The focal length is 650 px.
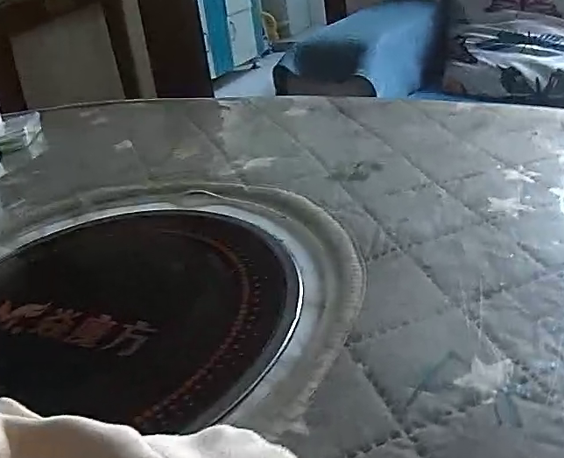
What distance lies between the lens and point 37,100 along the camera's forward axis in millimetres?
2652

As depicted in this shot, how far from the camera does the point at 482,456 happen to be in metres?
0.194

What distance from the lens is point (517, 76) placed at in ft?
4.958

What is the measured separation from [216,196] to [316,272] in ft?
0.408

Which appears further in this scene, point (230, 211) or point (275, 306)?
point (230, 211)

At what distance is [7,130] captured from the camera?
2.106ft

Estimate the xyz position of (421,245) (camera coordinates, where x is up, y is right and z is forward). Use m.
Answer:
(-0.008, 0.069, 0.320)

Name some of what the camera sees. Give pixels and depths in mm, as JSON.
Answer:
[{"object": "round inset cooker", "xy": [106, 323], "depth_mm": 309}]

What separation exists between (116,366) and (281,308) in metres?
0.078

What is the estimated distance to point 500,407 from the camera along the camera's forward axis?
0.212 m

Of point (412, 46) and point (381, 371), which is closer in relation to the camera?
point (381, 371)

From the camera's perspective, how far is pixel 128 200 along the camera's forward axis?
442 millimetres

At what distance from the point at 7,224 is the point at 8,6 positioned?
2161 millimetres

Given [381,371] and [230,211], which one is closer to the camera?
[381,371]

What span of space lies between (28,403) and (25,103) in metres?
2.664

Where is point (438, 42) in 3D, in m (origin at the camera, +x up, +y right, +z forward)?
(0.549, 0.429, 1.785)

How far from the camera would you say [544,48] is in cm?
157.2

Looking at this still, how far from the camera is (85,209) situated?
441 mm
